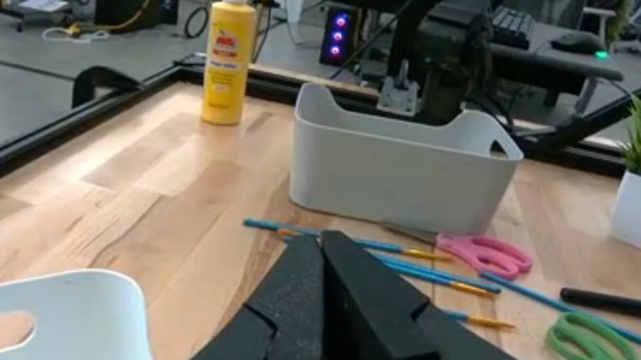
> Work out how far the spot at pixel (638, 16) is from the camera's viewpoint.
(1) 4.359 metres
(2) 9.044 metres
(1) 4.359 metres
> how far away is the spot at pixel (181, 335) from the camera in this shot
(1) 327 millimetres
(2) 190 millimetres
(1) 327 millimetres
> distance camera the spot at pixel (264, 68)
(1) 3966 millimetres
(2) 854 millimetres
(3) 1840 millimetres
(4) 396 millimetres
(2) 854 millimetres
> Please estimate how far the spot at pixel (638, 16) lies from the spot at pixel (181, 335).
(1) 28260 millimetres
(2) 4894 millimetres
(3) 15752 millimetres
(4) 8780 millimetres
(2) 4894 millimetres
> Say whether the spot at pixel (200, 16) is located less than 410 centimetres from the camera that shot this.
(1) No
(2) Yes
(1) No
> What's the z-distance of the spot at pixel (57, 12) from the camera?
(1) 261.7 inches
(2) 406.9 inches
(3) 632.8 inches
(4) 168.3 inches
(4) 168.3 inches
